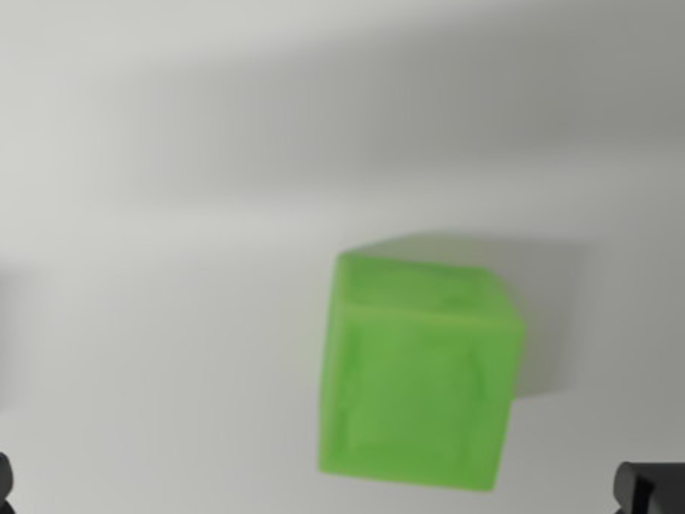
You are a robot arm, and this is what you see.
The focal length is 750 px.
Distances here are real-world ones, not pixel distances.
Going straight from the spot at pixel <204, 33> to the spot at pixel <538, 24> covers eleven centimetres.
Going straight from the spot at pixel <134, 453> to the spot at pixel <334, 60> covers sixteen centimetres.
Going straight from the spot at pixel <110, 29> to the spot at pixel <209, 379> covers twelve centimetres.
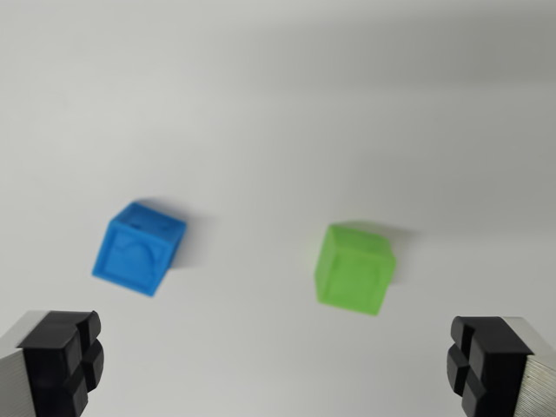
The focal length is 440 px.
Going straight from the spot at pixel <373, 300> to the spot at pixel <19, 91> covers thirty-five centimetres.
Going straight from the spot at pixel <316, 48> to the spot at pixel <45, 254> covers thirty-two centimetres.
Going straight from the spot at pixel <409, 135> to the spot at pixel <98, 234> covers thirty centimetres.
